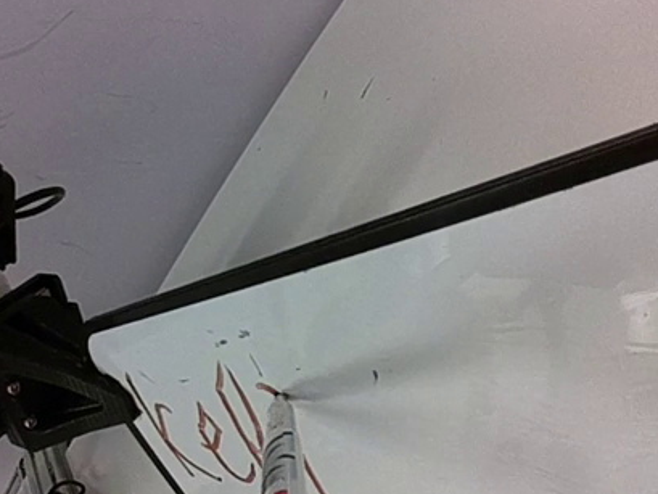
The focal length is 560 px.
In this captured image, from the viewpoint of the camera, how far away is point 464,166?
393mm

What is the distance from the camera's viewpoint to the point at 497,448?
0.460 feet

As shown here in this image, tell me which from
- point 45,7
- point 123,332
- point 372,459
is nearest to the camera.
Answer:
point 372,459

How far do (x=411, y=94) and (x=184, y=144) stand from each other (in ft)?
0.90

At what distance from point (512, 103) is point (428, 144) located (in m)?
0.07

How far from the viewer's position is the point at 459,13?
1.599 ft

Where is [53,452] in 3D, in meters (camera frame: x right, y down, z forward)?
(-0.328, 0.249, 0.578)

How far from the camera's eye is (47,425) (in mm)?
234

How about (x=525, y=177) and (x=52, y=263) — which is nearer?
(x=525, y=177)

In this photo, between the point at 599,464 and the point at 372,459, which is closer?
the point at 599,464

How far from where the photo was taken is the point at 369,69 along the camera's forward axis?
1.789ft

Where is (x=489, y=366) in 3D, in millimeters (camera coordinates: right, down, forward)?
(39, 29, 130)

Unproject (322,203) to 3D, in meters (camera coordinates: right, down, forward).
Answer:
(-0.006, -0.038, 0.485)

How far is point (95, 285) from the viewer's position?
58.8 cm

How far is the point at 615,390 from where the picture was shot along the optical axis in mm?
117

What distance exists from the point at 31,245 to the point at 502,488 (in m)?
0.54

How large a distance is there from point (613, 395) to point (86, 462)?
1.896ft

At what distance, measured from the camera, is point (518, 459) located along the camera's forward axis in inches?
5.47

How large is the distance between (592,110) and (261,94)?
422mm

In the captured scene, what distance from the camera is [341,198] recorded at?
471mm

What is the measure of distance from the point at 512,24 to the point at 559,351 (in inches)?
15.31

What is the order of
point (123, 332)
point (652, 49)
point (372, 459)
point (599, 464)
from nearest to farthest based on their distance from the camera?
point (599, 464) < point (372, 459) < point (123, 332) < point (652, 49)

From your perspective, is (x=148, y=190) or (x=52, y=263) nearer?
(x=52, y=263)
